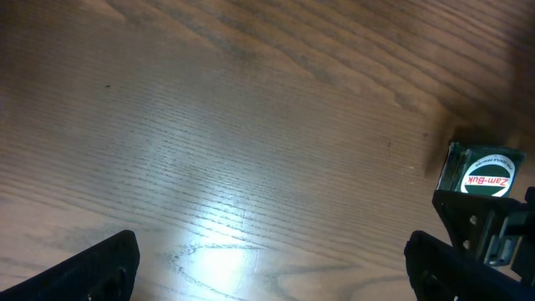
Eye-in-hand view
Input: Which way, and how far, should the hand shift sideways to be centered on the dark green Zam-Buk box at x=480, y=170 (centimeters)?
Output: 20.2cm right or so.
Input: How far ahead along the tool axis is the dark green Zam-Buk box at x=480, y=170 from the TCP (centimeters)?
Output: 15.3cm ahead.
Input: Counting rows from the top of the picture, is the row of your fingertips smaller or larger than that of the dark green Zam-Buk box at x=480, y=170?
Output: The row number is larger for the fingertips.
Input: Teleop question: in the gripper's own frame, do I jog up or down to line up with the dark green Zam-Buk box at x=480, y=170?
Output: Shift down.
